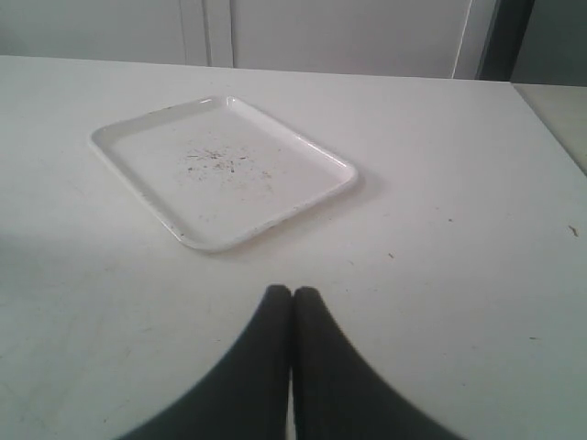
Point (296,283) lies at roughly 34 centimetres from the camera.
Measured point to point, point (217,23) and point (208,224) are 78 centimetres apart.
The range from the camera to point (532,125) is 57 centimetres.
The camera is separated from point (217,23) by 104 centimetres.
